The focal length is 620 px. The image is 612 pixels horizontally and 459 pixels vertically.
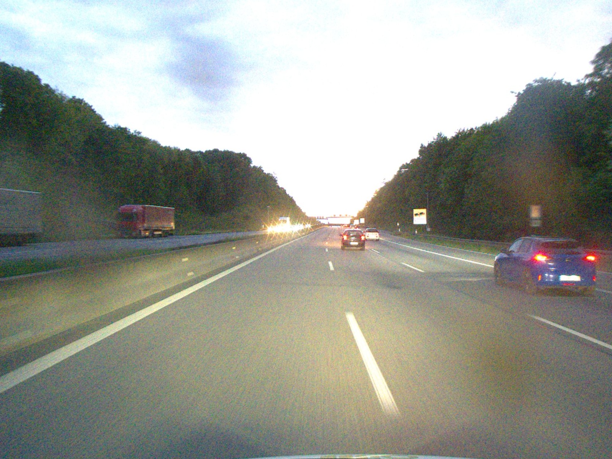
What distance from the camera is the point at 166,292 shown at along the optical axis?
1443cm

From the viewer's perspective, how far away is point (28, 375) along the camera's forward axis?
6461 mm

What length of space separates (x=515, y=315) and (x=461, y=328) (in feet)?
7.27

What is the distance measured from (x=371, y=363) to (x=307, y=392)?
1400 millimetres

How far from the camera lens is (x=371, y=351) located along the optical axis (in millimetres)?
7742

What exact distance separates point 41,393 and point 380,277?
14.6 metres

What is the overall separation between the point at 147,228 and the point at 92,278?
71.2 m

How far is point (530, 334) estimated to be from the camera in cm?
916

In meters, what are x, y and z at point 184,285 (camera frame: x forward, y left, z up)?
(16.20, 3.13, -1.39)

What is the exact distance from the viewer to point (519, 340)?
8.67 meters

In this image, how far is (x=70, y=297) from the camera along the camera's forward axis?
9680 millimetres

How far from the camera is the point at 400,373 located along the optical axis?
662 cm

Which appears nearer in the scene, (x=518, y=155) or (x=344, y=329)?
(x=344, y=329)

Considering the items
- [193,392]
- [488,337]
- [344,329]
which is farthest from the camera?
[344,329]

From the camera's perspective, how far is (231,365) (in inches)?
276

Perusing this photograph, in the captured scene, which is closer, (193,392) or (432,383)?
(193,392)

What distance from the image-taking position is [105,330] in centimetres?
915

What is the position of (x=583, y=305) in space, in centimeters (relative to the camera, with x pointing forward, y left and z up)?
(1305, -597, -155)

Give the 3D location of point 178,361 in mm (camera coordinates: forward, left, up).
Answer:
(7174, 1465, -1442)

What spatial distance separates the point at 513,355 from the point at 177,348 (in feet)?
13.9

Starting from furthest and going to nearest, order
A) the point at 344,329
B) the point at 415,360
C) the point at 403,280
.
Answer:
the point at 403,280, the point at 344,329, the point at 415,360

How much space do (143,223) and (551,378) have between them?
75.6 m

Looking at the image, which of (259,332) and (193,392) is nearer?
(193,392)
